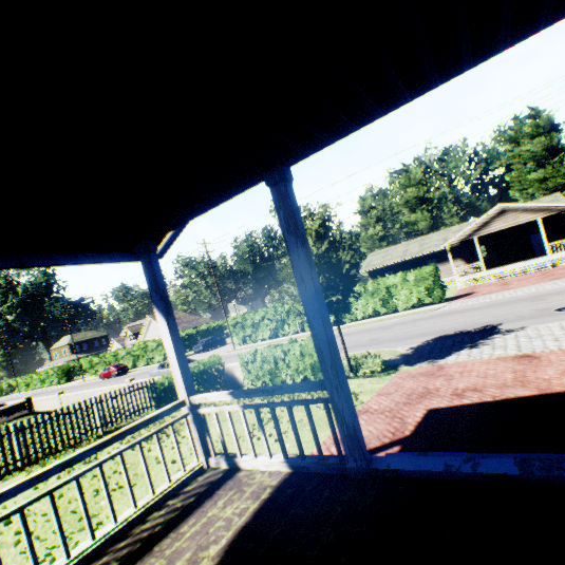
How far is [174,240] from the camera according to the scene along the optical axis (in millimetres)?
5659

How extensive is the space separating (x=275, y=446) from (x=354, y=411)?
13.3 ft

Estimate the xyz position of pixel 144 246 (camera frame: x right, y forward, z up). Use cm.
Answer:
(-204, 502, 52)

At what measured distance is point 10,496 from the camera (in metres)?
3.07

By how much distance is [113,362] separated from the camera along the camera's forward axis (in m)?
49.7

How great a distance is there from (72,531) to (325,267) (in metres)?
9.09

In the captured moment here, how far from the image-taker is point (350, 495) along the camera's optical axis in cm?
330

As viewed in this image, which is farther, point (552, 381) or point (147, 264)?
point (552, 381)

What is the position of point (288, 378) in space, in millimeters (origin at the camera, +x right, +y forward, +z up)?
(254, 13671, -3970)

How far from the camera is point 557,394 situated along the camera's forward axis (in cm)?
648

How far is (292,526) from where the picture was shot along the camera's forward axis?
307 centimetres

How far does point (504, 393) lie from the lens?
284 inches

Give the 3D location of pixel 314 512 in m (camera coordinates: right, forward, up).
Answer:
(0.31, 3.18, -2.26)

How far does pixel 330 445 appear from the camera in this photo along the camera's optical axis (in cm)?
650

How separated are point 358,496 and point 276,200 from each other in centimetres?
320

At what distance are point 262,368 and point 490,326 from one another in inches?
404

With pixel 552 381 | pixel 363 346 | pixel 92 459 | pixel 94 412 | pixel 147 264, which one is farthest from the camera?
pixel 363 346

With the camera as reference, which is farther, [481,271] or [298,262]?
[481,271]

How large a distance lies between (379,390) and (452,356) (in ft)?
12.5

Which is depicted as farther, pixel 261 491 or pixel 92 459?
pixel 92 459

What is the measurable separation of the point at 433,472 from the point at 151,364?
156ft

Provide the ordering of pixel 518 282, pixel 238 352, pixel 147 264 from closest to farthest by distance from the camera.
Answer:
pixel 147 264, pixel 518 282, pixel 238 352

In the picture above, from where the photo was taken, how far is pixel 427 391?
8677 mm
